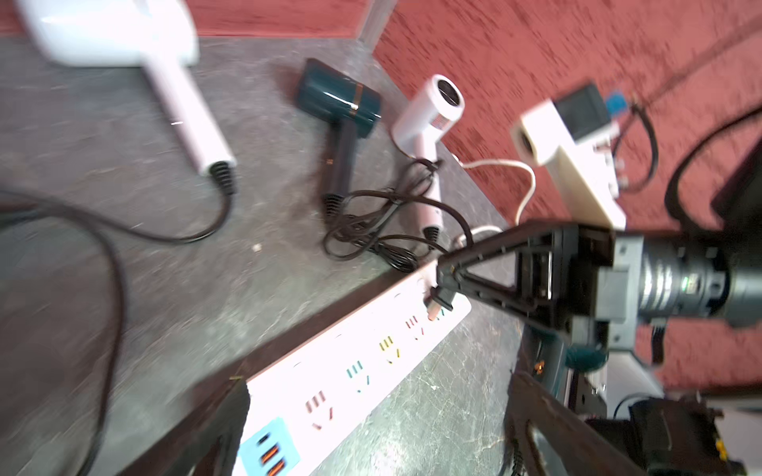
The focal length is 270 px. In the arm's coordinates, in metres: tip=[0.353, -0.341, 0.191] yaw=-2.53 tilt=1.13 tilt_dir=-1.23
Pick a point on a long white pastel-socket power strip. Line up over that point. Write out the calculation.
Long white pastel-socket power strip: pixel (316, 394)
Spot straight below the gripper: (282, 408)
Error right in the image: about 0.025 m
Error up in the image: about 0.011 m
Image right, in the arm's axes = (cos(yaw), sin(yaw)) = (cos(-2.53), sin(-2.53)) = (-0.819, -0.574)
Image up, in the arm's axes = (-sin(yaw), cos(yaw)) = (0.574, -0.819)
Move = error right * image right + error up * image up = 0.025 * (-0.819, -0.574) + 0.011 * (0.574, -0.819) = (-0.014, -0.023) m
New position = tip + move = (0.353, -0.341) + (-0.014, -0.023) = (0.339, -0.364) m
Length of the move = sqrt((-0.014)^2 + (-0.023)^2) = 0.027 m
Lined up to begin with (within 0.02 m)? 0.027 >= 0.02, so no
